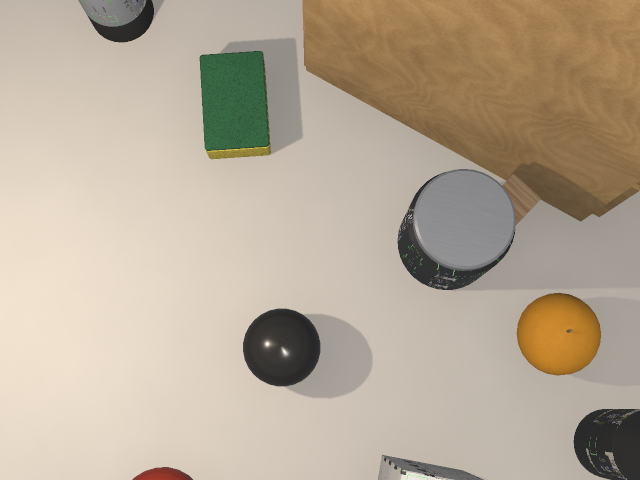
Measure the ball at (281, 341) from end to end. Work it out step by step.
Physical size ≈ 6.4 cm
Edge pixels: (281, 309), (281, 385)
Size in the image = 385 - 309 = 76 px
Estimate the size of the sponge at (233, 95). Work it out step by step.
Physical size ≈ 9.2 cm
Edge pixels: (231, 53), (238, 156)
Size in the image = sqrt((238 - 231)^2 + (156 - 53)^2) = 103 px
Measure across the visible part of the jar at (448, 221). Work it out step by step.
Physical size ≈ 8.5 cm
Edge pixels: (418, 191), (493, 266)
Size in the image = sqrt((493 - 418)^2 + (266 - 191)^2) = 106 px
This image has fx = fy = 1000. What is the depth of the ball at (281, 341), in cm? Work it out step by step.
Distance = focal length * physical size / size in the image = 1000 * 6.4 / 76 = 84.2 cm
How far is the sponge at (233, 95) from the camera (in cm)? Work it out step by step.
Distance = focal length * physical size / size in the image = 1000 * 9.2 / 103 = 89.3 cm
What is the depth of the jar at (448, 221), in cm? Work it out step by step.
Distance = focal length * physical size / size in the image = 1000 * 8.5 / 106 = 80.2 cm
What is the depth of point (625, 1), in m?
0.527
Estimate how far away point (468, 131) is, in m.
0.848
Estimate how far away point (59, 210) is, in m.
0.910
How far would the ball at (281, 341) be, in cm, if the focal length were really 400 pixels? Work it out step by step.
Distance = focal length * physical size / size in the image = 400 * 6.4 / 76 = 33.7 cm
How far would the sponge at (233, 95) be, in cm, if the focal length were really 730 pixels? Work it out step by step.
Distance = focal length * physical size / size in the image = 730 * 9.2 / 103 = 65.2 cm
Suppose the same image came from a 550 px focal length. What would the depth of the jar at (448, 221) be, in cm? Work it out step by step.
Distance = focal length * physical size / size in the image = 550 * 8.5 / 106 = 44.1 cm
